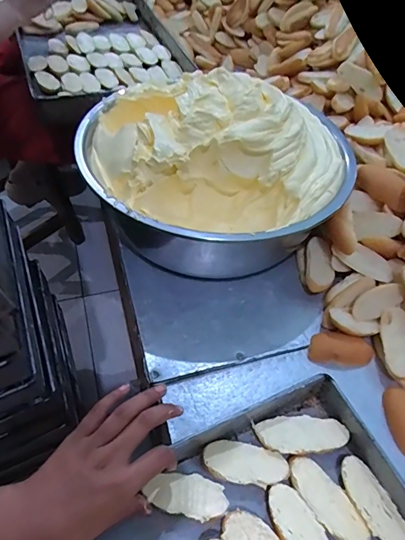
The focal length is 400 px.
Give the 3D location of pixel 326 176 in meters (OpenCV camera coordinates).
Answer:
(0.161, -0.121, 0.520)

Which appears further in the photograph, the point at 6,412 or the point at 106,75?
the point at 106,75

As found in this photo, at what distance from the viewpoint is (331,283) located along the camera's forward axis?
1.855 ft

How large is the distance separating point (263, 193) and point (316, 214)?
77 mm

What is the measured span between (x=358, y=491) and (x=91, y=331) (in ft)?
3.080

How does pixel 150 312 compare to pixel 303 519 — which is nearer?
pixel 303 519

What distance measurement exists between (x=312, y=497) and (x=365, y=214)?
373mm

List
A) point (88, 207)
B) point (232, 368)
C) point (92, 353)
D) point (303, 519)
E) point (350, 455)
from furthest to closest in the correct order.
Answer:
point (88, 207)
point (92, 353)
point (232, 368)
point (350, 455)
point (303, 519)

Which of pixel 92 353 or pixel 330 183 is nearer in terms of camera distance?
pixel 330 183

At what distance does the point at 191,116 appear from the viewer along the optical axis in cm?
48.4

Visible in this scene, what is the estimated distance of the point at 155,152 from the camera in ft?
1.574

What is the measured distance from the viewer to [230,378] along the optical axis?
498mm

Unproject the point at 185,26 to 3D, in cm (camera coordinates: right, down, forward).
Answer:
(-4.8, -69.3, 113.6)

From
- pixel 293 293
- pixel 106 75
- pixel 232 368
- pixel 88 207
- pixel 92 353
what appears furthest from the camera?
pixel 88 207

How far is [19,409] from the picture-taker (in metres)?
0.524

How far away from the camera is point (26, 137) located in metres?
0.899

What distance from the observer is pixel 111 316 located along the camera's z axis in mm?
1245

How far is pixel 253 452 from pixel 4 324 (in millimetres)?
290

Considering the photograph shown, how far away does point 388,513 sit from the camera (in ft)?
1.302

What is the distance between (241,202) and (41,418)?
41.7cm

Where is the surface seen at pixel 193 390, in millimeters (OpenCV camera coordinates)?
(-11, 146, 483)

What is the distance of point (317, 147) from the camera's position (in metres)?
0.543

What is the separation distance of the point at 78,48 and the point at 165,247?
691 millimetres
